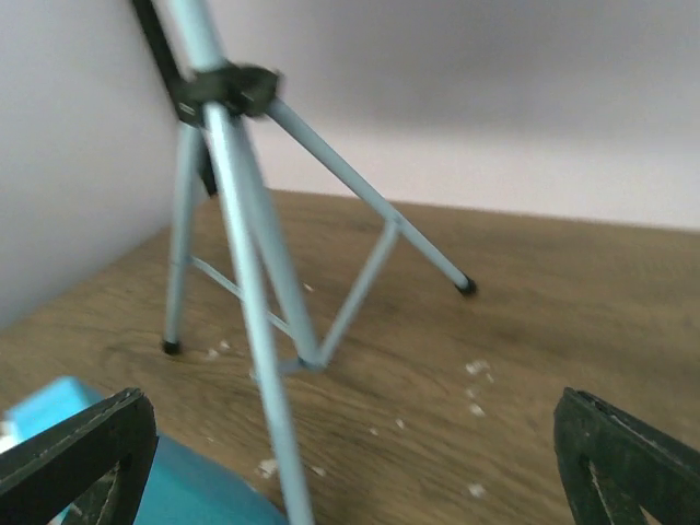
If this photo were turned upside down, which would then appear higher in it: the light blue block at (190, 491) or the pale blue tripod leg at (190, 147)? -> the light blue block
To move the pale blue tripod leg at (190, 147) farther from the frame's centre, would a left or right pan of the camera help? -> right
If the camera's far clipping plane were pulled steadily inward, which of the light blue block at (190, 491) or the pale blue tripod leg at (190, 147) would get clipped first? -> the pale blue tripod leg
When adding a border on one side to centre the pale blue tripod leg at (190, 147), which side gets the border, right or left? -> left
